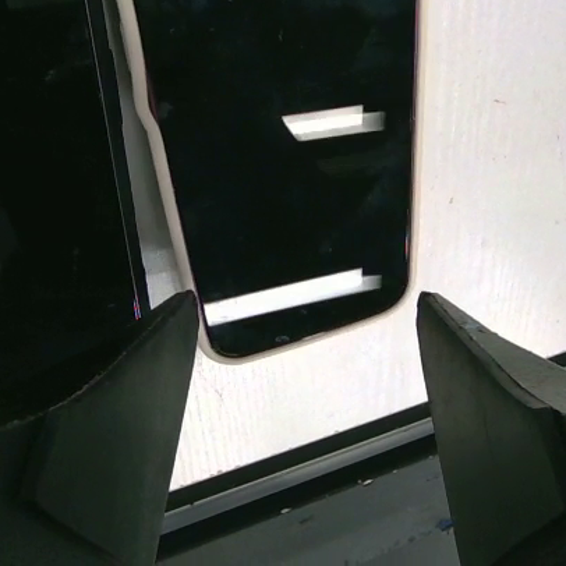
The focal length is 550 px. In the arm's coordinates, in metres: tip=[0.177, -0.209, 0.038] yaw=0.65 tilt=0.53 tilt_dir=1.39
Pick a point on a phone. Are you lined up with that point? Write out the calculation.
Phone: pixel (271, 39)
Going straight down, the gripper lands at: (282, 267)
Error right in the picture ≈ -0.001 m
Error up in the picture ≈ 0.066 m
Picture right, in the arm's axes = (cos(yaw), sin(yaw)) = (cos(0.65), sin(0.65)) = (0.796, 0.605)
Picture up, in the arm's axes = (-sin(yaw), cos(yaw)) = (-0.605, 0.796)
Move = error right × picture right + error up × picture up = -0.001 × (0.796, 0.605) + 0.066 × (-0.605, 0.796) = (-0.041, 0.052) m
Target = tip + move = (0.177, -0.209) + (-0.041, 0.052) = (0.136, -0.157) m
Distance to move = √((-0.041)² + 0.052²) = 0.066 m
Lined up (within 0.02 m)? 0.066 ≥ 0.02, so no
